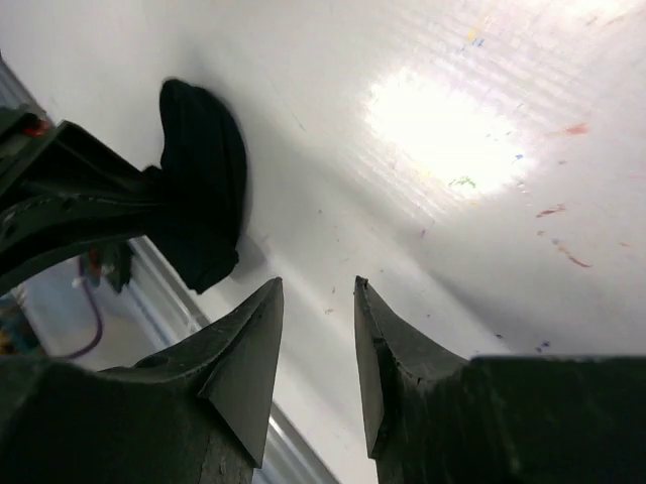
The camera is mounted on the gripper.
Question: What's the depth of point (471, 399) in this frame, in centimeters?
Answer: about 3 cm

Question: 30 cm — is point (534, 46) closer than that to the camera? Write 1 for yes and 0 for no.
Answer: 1

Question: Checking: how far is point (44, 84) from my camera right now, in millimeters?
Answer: about 424 mm

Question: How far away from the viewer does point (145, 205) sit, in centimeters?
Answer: about 25 cm

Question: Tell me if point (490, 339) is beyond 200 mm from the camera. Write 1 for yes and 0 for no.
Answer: 0

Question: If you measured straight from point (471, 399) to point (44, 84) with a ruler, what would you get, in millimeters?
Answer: about 537 mm

